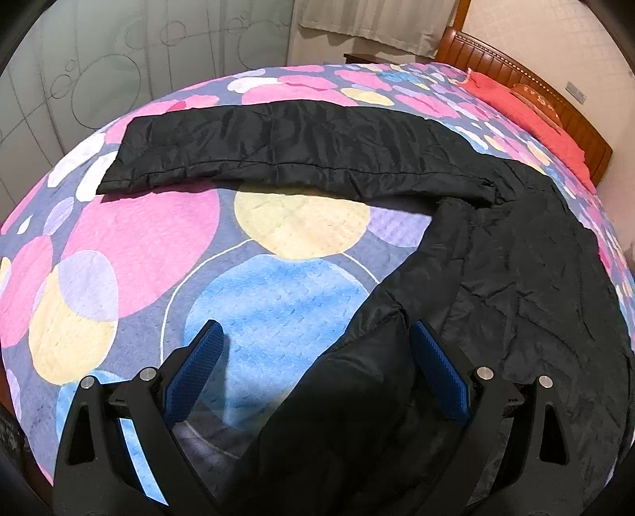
which is nearer, point x=363, y=320 or point x=320, y=328
Return JSON.
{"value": "point x=363, y=320"}
which is nearer, point x=237, y=404 or the black jacket @ x=495, y=286
Return JSON.
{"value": "point x=237, y=404"}
which is nearer, point x=503, y=166 or point x=458, y=303
Return JSON.
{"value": "point x=458, y=303"}
Find the distance between point x=508, y=335 and the camera. I need it in m. Return JSON.
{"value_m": 0.110}
How far off is point x=130, y=338 from whoever took this picture? I need it in m. Return JSON.
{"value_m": 0.101}
Find the real distance, not the image one, between point x=458, y=303 and point x=363, y=320. I need it in m. Return JSON.
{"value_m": 0.057}
Kindly provide the distance between point x=503, y=166 and the black jacket @ x=495, y=286. I need it in m. Return JSON.
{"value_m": 0.236}
I'm wondering how far point x=130, y=338 is from point x=508, y=335. I need it in m. Return JSON.
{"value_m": 0.223}
